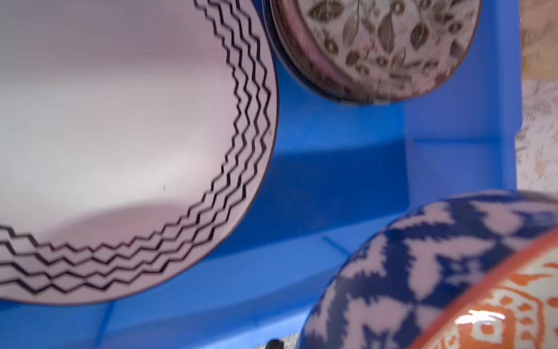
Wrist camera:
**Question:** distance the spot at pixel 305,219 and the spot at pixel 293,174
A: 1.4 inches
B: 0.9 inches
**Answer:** A

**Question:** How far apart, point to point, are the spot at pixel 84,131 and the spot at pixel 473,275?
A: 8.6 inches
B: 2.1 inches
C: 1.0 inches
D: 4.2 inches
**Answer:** A

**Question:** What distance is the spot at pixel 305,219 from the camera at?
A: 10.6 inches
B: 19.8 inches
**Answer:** A

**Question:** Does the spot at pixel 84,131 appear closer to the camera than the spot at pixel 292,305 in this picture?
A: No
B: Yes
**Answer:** A

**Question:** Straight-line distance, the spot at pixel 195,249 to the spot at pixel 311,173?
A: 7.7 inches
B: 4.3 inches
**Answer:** B

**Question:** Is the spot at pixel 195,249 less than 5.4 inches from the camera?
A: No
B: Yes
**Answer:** A

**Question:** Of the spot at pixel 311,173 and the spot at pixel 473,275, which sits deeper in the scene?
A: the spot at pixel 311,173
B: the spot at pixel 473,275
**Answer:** A

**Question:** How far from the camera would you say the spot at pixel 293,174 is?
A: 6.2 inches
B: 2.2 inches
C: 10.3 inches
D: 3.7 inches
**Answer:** C

